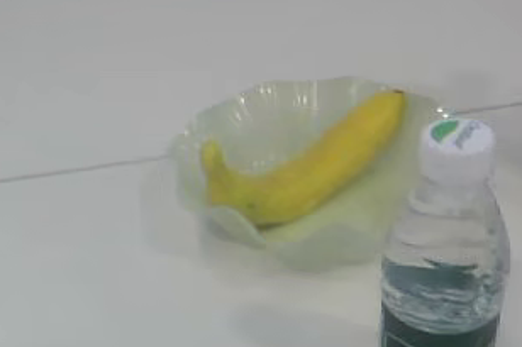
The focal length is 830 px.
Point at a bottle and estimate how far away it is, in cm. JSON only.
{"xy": [446, 251], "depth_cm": 37.9}
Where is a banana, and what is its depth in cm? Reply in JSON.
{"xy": [282, 195], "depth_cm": 58.8}
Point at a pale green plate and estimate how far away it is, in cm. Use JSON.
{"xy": [263, 127], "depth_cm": 66.7}
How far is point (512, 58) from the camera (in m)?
0.795
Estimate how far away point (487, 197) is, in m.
0.374
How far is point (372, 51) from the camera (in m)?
0.831
